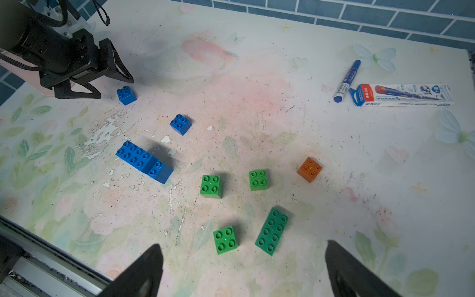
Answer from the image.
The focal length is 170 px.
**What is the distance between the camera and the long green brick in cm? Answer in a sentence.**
The distance from the camera to the long green brick comes out to 27.4 cm.

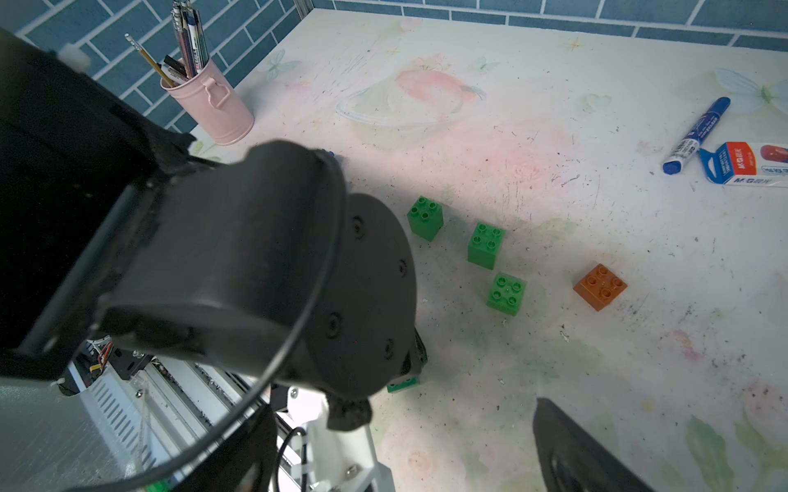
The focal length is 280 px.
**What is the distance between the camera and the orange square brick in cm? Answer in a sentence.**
The distance from the camera to the orange square brick comes out to 28.1 cm.

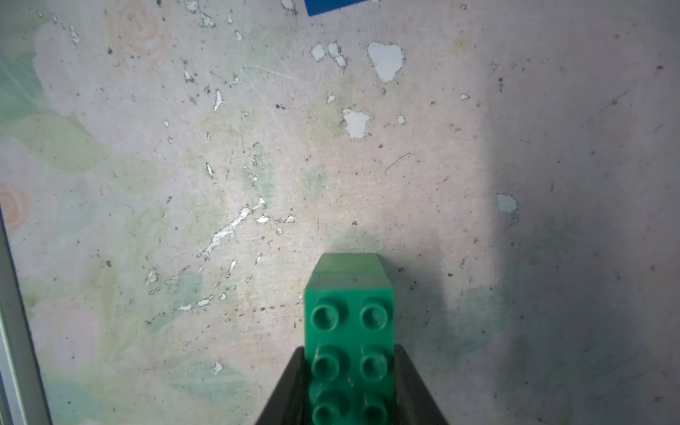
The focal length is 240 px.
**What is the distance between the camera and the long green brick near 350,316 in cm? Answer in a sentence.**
The distance from the camera to the long green brick near 350,316 comes out to 7.9 cm.

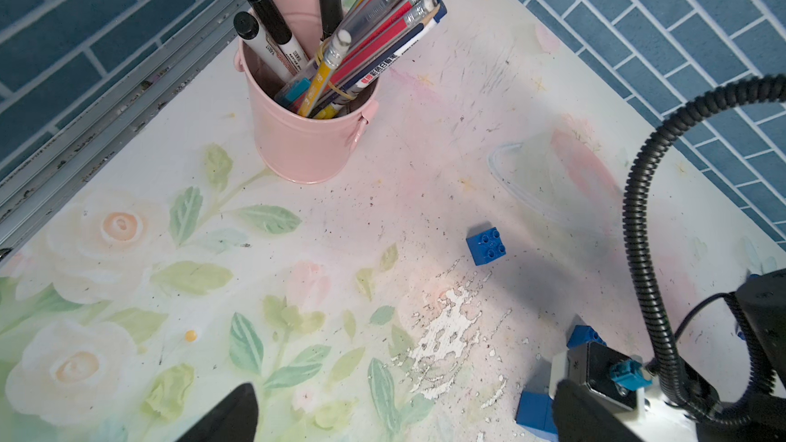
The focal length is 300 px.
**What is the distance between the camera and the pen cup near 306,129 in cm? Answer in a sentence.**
The distance from the camera to the pen cup near 306,129 comes out to 20.7 cm.

